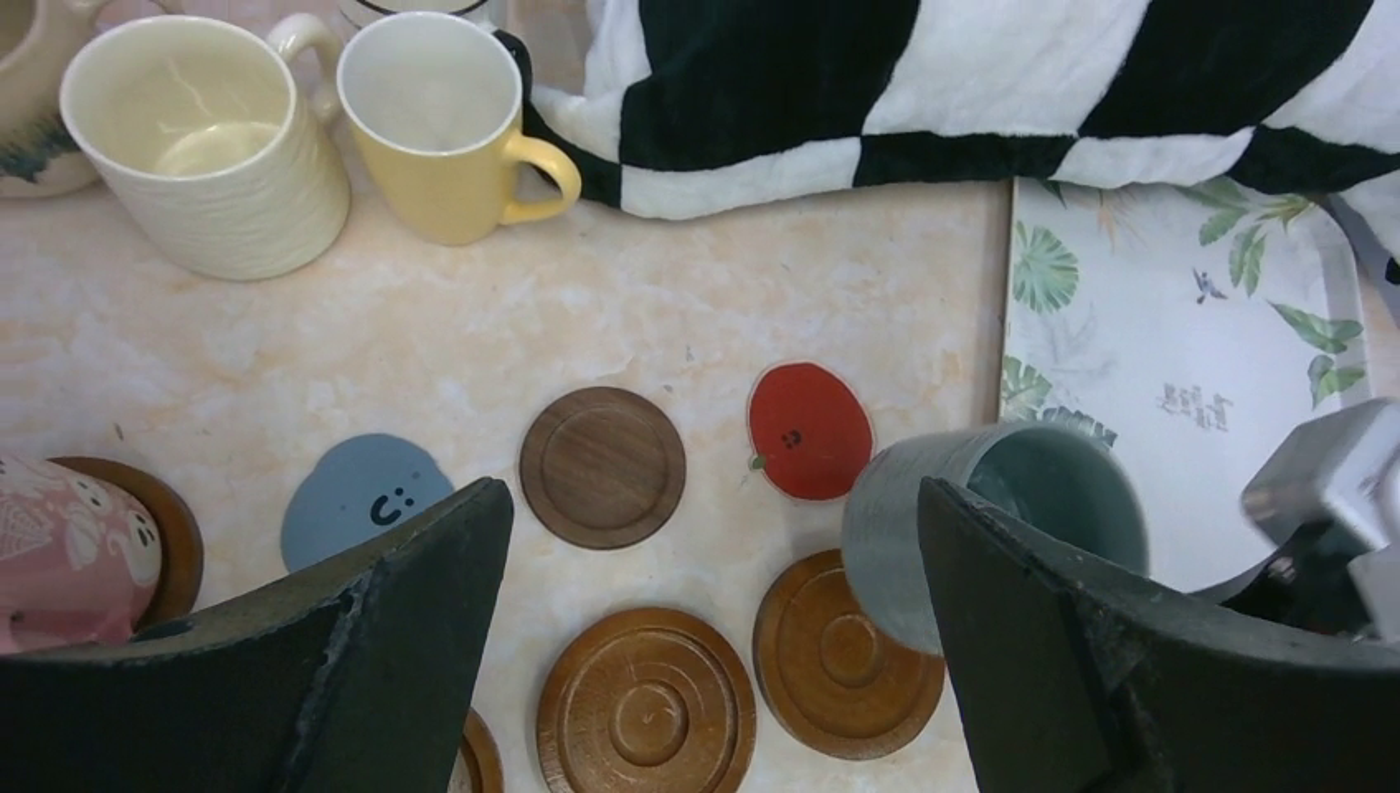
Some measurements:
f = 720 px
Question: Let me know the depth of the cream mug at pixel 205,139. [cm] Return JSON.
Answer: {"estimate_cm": 38.9}

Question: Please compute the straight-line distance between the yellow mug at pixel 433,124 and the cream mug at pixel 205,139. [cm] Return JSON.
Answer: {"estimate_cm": 12.8}

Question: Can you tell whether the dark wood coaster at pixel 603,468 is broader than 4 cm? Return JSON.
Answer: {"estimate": true}

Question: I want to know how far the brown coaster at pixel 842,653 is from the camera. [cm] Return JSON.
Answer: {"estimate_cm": 38.6}

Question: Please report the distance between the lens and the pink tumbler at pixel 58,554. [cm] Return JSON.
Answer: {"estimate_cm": 24.6}

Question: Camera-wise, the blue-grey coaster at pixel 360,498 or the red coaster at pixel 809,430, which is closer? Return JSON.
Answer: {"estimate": "blue-grey coaster"}

